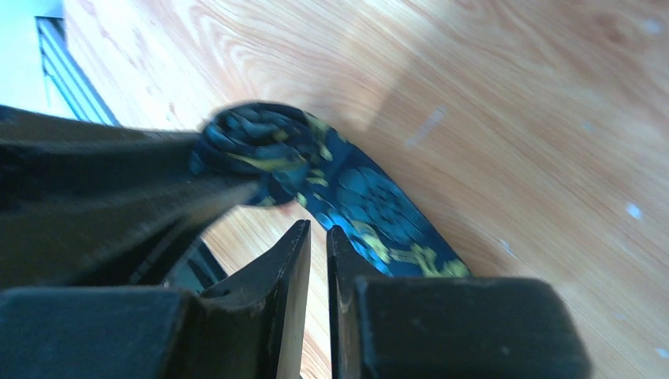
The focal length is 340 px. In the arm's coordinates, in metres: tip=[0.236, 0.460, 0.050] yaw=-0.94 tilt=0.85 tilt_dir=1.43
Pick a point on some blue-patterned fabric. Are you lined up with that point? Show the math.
Blue-patterned fabric: at (268, 140)
Where the gripper would land if it went straight down: (357, 208)
Error right in the picture ≈ -0.014 m
Error up in the picture ≈ 0.040 m
Picture right, in the arm's axes = (cos(yaw), sin(yaw)) = (cos(-0.94), sin(-0.94)) = (0.590, -0.808)
Picture up, in the arm's axes = (-sin(yaw), cos(yaw)) = (0.808, 0.590)
Move = error right · picture right + error up · picture up = -0.014 · (0.590, -0.808) + 0.040 · (0.808, 0.590) = (0.024, 0.035) m
Target = tip + move = (0.236, 0.460) + (0.024, 0.035) = (0.260, 0.495) m
Distance to move = √(0.024² + 0.035²) = 0.042 m
Lined up (within 0.02 m)? 0.042 ≥ 0.02, so no
